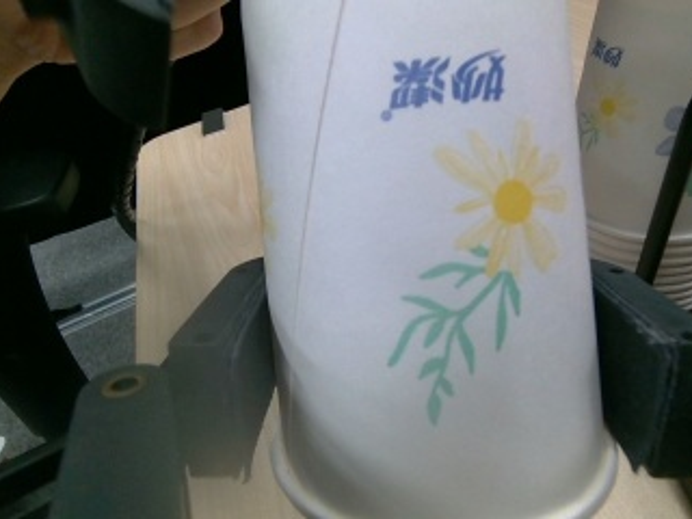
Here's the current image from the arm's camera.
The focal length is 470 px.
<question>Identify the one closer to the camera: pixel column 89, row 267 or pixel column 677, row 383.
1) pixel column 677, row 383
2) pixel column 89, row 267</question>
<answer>1)</answer>
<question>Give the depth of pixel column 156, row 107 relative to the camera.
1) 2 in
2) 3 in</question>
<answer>2)</answer>
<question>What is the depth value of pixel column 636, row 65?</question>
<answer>5 in.</answer>
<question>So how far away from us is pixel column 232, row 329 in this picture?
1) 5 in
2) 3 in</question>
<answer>2)</answer>
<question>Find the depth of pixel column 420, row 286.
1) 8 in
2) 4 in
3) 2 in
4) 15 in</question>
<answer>3)</answer>
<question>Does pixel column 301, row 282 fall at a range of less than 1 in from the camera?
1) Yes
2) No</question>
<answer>2)</answer>
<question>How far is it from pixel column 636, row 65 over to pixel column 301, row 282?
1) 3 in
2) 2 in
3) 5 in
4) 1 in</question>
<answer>3)</answer>
